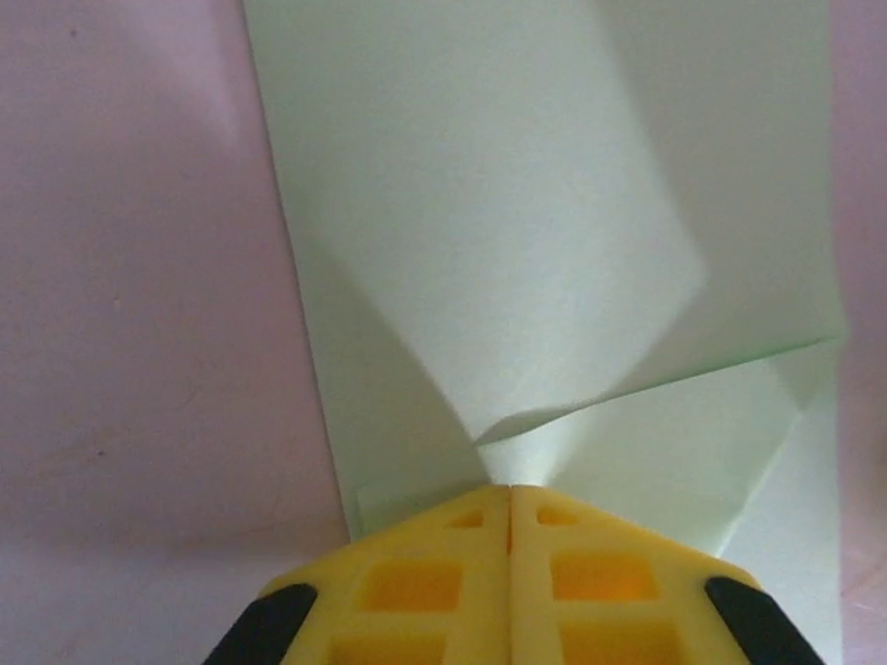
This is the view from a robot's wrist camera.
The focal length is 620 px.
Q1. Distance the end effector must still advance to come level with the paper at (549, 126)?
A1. Around 22 mm to go.

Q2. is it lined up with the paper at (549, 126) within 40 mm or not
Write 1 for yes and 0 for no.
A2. 0

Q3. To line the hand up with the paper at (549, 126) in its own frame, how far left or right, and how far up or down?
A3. Move the gripper 6 mm right and 55 mm up.

